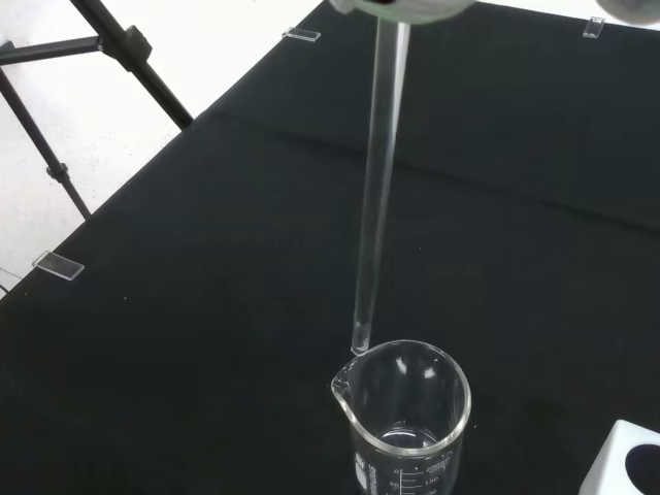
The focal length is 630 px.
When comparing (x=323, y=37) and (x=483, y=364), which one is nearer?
(x=483, y=364)

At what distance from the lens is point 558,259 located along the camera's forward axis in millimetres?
522

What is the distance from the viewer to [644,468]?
313 mm

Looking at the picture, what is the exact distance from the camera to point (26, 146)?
1.162m

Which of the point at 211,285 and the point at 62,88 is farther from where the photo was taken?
the point at 62,88

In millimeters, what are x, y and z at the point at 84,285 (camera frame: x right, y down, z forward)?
(-212, 32, 540)

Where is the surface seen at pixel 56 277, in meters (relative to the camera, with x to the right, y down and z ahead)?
(-0.239, 0.026, 0.548)

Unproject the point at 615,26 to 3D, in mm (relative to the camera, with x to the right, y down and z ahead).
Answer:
(342, -270, 772)

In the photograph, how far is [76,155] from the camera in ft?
3.974

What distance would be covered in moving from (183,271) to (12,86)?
0.738 m

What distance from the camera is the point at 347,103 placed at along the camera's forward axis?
70.2 cm

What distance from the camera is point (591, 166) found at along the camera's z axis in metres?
0.599

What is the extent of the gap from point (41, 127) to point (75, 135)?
0.063m

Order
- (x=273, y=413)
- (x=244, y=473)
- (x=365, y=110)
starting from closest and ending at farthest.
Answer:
(x=244, y=473)
(x=273, y=413)
(x=365, y=110)

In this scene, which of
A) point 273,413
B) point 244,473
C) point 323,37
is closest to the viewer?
point 244,473

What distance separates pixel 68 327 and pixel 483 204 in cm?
36.9

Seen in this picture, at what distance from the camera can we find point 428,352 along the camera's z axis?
1.162 ft

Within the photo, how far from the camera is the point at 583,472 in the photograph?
39.9 centimetres

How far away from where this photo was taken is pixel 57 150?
3.892 ft

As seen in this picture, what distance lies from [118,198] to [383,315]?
29.5 centimetres

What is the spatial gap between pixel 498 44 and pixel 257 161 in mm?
341

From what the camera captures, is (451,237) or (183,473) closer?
(183,473)

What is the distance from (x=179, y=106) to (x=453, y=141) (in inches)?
11.92
